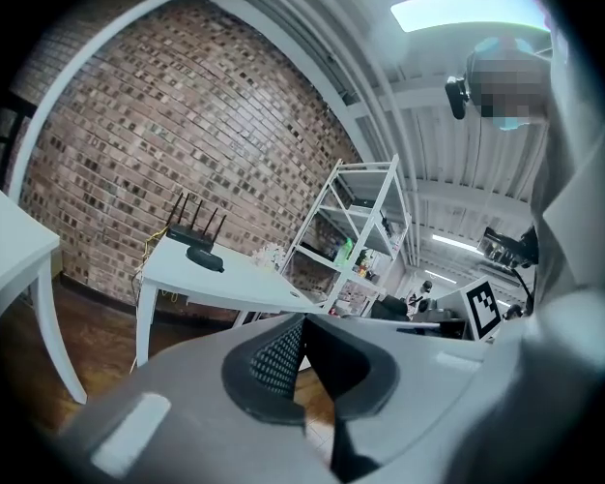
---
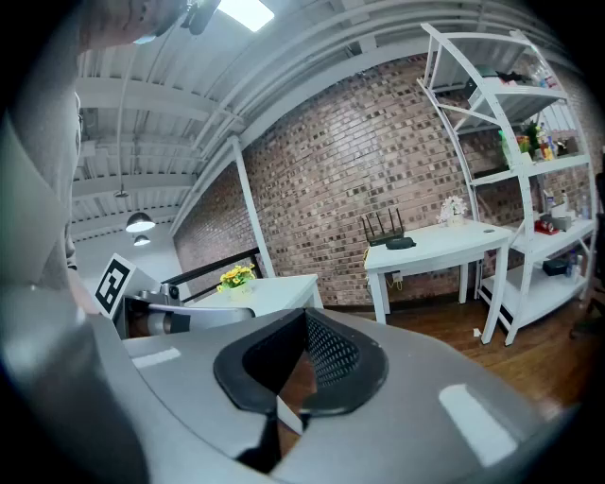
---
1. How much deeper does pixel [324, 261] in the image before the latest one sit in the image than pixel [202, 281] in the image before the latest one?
about 24.5 inches
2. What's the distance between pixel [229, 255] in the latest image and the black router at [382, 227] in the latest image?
about 93.5 inches
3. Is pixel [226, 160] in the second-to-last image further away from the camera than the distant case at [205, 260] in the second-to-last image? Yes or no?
yes
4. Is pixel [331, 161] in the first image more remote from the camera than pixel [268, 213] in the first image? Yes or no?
yes
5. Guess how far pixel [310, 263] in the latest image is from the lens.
about 61.0 inches
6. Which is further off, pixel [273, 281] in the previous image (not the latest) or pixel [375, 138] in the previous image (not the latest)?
pixel [375, 138] in the previous image (not the latest)
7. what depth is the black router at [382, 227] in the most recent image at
about 44.1 inches
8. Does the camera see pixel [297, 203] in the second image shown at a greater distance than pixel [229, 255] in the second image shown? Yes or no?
no
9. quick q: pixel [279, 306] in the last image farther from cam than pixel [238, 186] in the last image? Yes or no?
no
